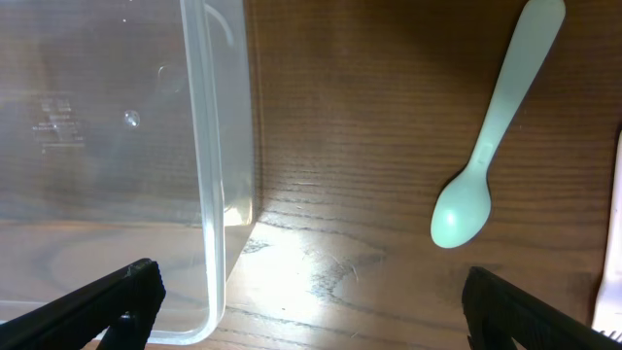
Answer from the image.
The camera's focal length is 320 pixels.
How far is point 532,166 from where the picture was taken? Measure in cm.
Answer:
19.7 cm
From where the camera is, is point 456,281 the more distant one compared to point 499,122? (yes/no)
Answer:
yes
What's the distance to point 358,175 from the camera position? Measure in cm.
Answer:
21.2 cm
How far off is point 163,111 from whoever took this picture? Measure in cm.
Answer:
21.5 cm
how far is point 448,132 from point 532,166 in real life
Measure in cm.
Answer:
5.7 cm
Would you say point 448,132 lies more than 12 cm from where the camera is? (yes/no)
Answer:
yes
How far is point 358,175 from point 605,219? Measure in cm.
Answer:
15.9 cm
